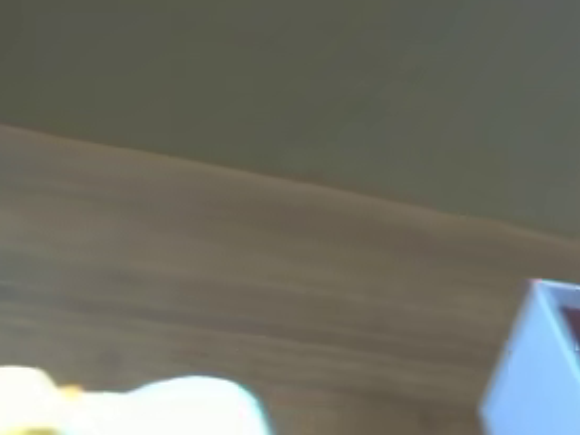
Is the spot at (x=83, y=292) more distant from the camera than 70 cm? No
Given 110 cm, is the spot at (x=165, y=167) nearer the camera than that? Yes
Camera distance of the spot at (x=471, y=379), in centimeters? ~41.5 cm
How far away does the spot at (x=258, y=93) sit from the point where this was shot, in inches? ~23.8 in
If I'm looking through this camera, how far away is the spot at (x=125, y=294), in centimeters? ~43.3 cm
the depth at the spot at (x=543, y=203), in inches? ~24.8 in
